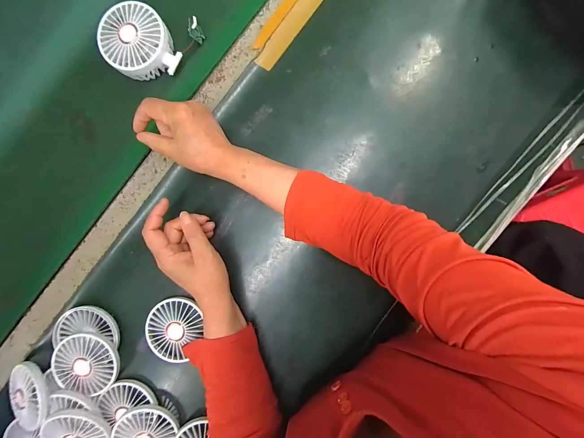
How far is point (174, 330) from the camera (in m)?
0.404
